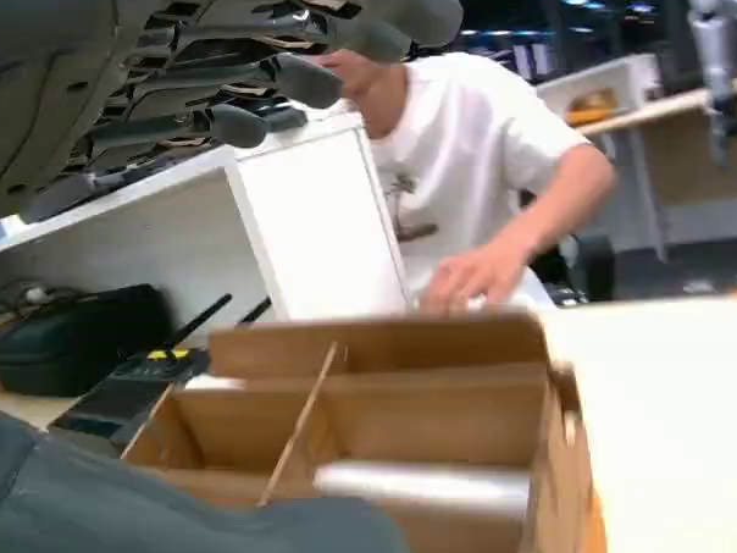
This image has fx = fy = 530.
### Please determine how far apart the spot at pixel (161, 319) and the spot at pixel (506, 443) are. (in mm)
Looks like 672 millimetres.

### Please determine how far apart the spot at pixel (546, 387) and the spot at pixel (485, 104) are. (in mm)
Looks like 739 millimetres.

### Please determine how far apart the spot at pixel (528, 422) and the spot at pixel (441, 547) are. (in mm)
Looks like 54 millimetres.

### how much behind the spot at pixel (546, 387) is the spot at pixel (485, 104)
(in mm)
Roughly 661 millimetres farther from the camera.

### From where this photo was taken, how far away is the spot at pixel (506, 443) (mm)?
Close to 198 millimetres.

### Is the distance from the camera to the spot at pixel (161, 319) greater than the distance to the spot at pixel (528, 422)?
Yes.

